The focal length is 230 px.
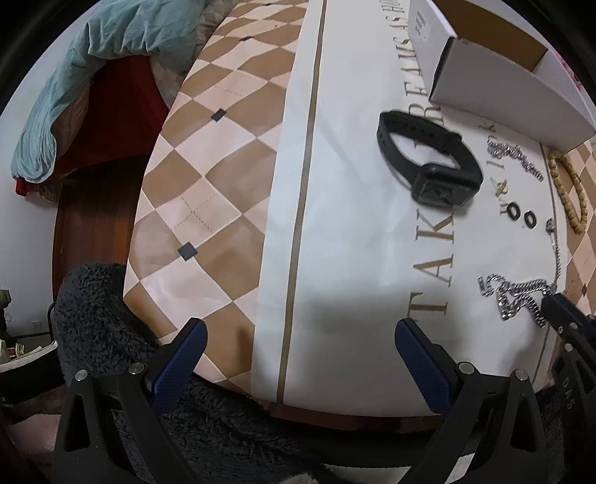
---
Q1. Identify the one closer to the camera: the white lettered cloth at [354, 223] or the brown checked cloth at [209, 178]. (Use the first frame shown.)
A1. The white lettered cloth.

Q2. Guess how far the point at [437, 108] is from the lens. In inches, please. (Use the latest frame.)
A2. 5.0in.

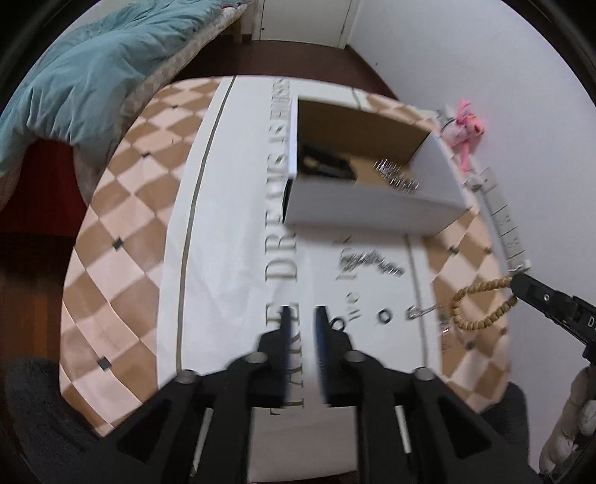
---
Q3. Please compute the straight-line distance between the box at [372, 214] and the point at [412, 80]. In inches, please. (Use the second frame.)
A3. 52.5in.

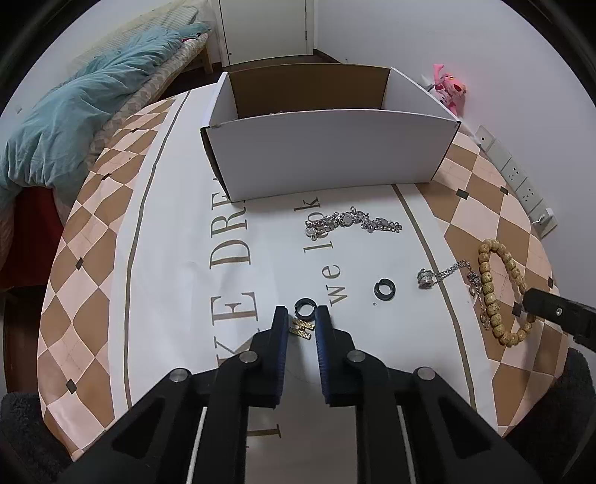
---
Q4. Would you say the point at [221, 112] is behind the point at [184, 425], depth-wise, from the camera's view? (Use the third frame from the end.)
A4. Yes.

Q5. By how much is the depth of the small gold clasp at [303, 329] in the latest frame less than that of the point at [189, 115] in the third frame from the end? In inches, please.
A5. 1.7in.

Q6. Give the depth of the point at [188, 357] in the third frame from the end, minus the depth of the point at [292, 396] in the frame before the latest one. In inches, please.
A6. -2.9in.

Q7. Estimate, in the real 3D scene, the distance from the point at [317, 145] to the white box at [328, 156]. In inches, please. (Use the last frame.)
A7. 0.5in.

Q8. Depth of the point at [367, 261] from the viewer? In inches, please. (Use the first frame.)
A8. 5.2in.

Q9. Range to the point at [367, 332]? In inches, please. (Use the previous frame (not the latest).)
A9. 7.4in.

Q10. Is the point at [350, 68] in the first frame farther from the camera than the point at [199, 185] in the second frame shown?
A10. No.

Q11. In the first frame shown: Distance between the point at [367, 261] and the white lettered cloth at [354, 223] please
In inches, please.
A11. 1.0in.

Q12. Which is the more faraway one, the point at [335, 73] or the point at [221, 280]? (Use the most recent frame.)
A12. The point at [335, 73].

